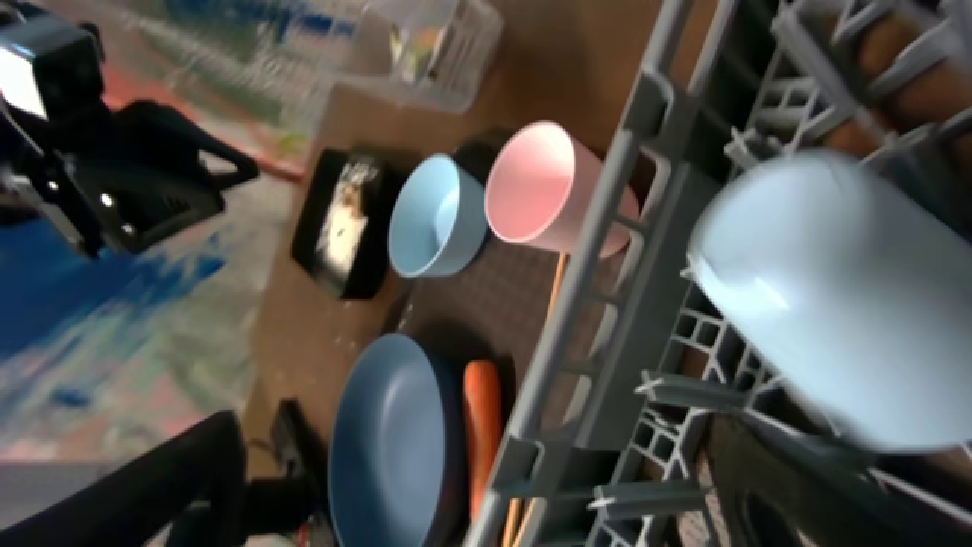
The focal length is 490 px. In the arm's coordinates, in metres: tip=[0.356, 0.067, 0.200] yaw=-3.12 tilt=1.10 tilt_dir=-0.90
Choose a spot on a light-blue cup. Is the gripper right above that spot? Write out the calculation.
Light-blue cup: pixel (419, 222)
Spot straight below the gripper: (819, 455)
Offset right in the image ≈ -0.323 m
Offset up in the image ≈ 0.229 m
Image right, in the arm's axes = (cos(yaw), sin(yaw)) = (cos(-3.12), sin(-3.12)) = (-1.000, -0.022)
Image up, in the arm's axes = (-sin(yaw), cos(yaw)) = (0.022, -1.000)
Move = offset right × image right + offset up × image up = -0.323 × (-1.000, -0.022) + 0.229 × (0.022, -1.000) = (0.328, -0.222) m
Goal = tip + move = (0.356, 0.067) + (0.328, -0.222) = (0.684, -0.155) m
Distance to move = √(0.328² + (-0.222)²) = 0.396 m
Lined up (within 0.02 m)? 0.396 ≥ 0.02, so no
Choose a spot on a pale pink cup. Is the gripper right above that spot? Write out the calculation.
Pale pink cup: pixel (544, 173)
Spot straight below the gripper: (819, 455)
Offset right in the image ≈ -0.116 m
Offset up in the image ≈ 0.178 m
Image right, in the arm's axes = (cos(yaw), sin(yaw)) = (cos(-3.12), sin(-3.12)) = (-1.000, -0.022)
Image up, in the arm's axes = (-sin(yaw), cos(yaw)) = (0.022, -1.000)
Move = offset right × image right + offset up × image up = -0.116 × (-1.000, -0.022) + 0.178 × (0.022, -1.000) = (0.120, -0.175) m
Goal = tip + move = (0.356, 0.067) + (0.120, -0.175) = (0.476, -0.108) m
Distance to move = √(0.120² + (-0.175)²) = 0.212 m
Lined up (within 0.02 m)? 0.212 ≥ 0.02, so no
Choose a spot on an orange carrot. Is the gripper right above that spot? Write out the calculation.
Orange carrot: pixel (480, 379)
Spot straight below the gripper: (819, 455)
Offset right in the image ≈ -0.222 m
Offset up in the image ≈ 0.056 m
Image right, in the arm's axes = (cos(yaw), sin(yaw)) = (cos(-3.12), sin(-3.12)) = (-1.000, -0.022)
Image up, in the arm's axes = (-sin(yaw), cos(yaw)) = (0.022, -1.000)
Move = offset right × image right + offset up × image up = -0.222 × (-1.000, -0.022) + 0.056 × (0.022, -1.000) = (0.223, -0.051) m
Goal = tip + move = (0.356, 0.067) + (0.223, -0.051) = (0.579, 0.016) m
Distance to move = √(0.223² + (-0.051)²) = 0.229 m
Lined up (within 0.02 m)? 0.229 ≥ 0.02, so no
